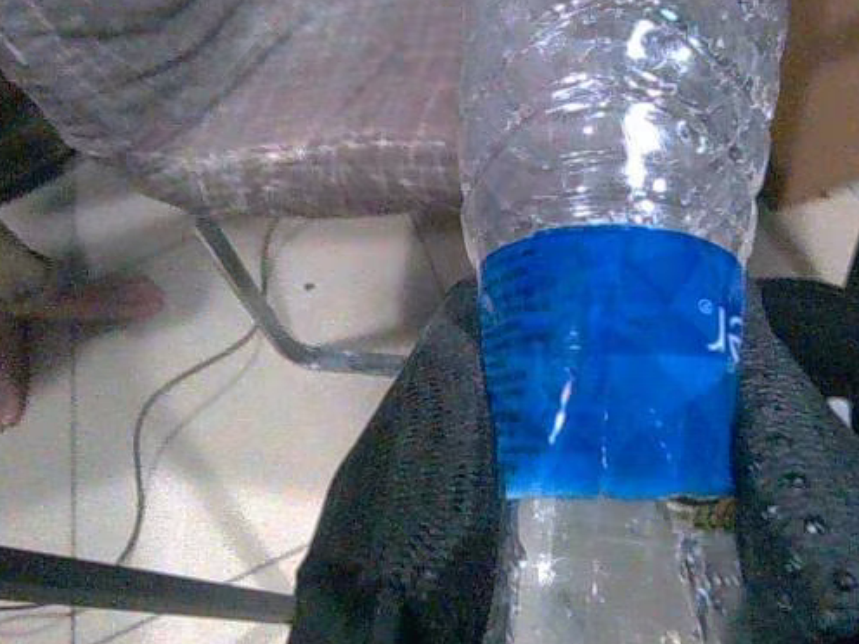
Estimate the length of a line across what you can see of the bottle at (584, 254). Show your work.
Actual size ≈ 2.9 cm
Edges: (470, 248), (740, 263)
Size in pixels = √((740 - 470)² + (263 - 248)²) = 270 px
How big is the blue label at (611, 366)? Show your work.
Actual size ≈ 2.5 cm
Edges: (611, 225), (611, 495)
Size in pixels = 495 - 225 = 270 px
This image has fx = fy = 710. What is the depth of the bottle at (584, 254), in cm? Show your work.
Distance from the camera = focal length · actual size / size in pixels = 710 · 2.9 / 270 = 7.6 cm
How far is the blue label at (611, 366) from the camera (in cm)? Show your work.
Distance from the camera = focal length · actual size / size in pixels = 710 · 2.5 / 270 = 6.6 cm
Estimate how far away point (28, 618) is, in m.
0.77
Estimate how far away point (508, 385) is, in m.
0.07
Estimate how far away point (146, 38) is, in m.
0.56
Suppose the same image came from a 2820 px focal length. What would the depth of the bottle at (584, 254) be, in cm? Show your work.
Distance from the camera = focal length · actual size / size in pixels = 2820 · 2.9 / 270 = 30.3 cm
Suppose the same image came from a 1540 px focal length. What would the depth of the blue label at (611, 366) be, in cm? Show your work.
Distance from the camera = focal length · actual size / size in pixels = 1540 · 2.5 / 270 = 14.3 cm
